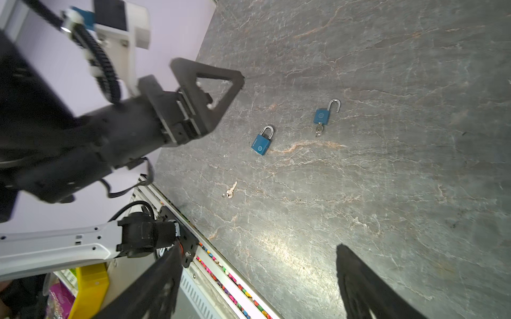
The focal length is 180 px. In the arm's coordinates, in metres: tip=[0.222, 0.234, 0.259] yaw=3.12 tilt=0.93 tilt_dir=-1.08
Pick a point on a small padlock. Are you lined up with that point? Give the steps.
Small padlock: at (322, 115)
Where the gripper would land if lowered straight down: (340, 227)
Error right in the image ≈ -0.004 m
Error up in the image ≈ 0.189 m
Image right, in the arm's axes = (cos(yaw), sin(yaw)) = (cos(3.12), sin(3.12)) = (-1.000, 0.022)
Image up, in the arm's axes = (-sin(yaw), cos(yaw)) = (-0.022, -1.000)
Move = error right × image right + error up × image up = -0.004 × (-1.000, 0.022) + 0.189 × (-0.022, -1.000) = (0.000, -0.189) m
New position = tip + move = (0.222, 0.234) + (0.000, -0.189) = (0.222, 0.045) m
Length of the move = √(0.000² + (-0.189)²) = 0.189 m
Lined up (within 0.02 m)? 0.189 ≥ 0.02, so no
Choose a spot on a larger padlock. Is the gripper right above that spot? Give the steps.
Larger padlock: at (261, 143)
Where the gripper would land if lowered straight down: (340, 227)
Error right in the image ≈ -0.141 m
Error up in the image ≈ 0.162 m
Image right, in the arm's axes = (cos(yaw), sin(yaw)) = (cos(3.12), sin(3.12)) = (-1.000, 0.022)
Image up, in the arm's axes = (-sin(yaw), cos(yaw)) = (-0.022, -1.000)
Move = error right × image right + error up × image up = -0.141 × (-1.000, 0.022) + 0.162 × (-0.022, -1.000) = (0.137, -0.165) m
New position = tip + move = (0.222, 0.234) + (0.137, -0.165) = (0.359, 0.069) m
Length of the move = √(0.137² + (-0.165)²) = 0.214 m
Lined up (within 0.02 m)? 0.214 ≥ 0.02, so no
